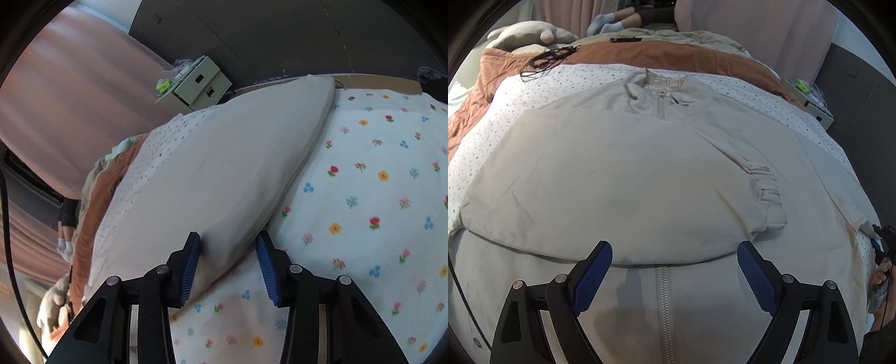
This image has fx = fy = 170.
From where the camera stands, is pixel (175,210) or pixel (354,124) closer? pixel (354,124)
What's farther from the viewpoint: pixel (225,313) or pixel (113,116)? pixel (113,116)
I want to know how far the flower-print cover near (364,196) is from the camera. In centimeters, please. 7.6
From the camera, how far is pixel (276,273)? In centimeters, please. 7.0
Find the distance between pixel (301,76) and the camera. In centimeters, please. 84.9
